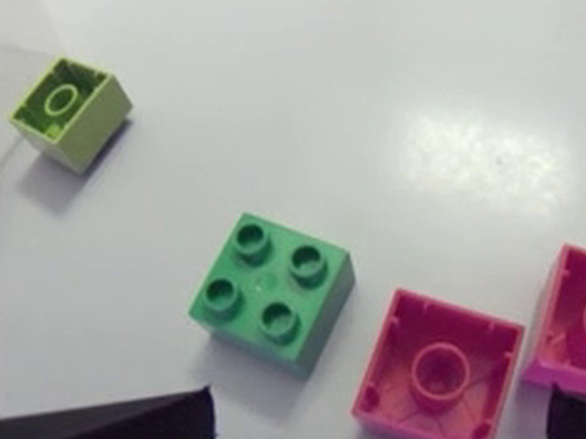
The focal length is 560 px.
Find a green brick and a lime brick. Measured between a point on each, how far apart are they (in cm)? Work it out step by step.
Green brick: at (271, 288), depth ≈ 13.7 cm
Lime brick: at (73, 110), depth ≈ 16.6 cm
Gap in the image plane ≈ 9.6 cm
Depth gap = 16.6 − 13.7 = 2.9 cm
Total distance = √(gap in the image plane² + depth gap²) = √(9.6² + 2.9²) = 10.0 cm
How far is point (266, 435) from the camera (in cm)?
14.1
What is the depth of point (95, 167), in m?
0.179
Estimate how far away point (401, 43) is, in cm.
19.3
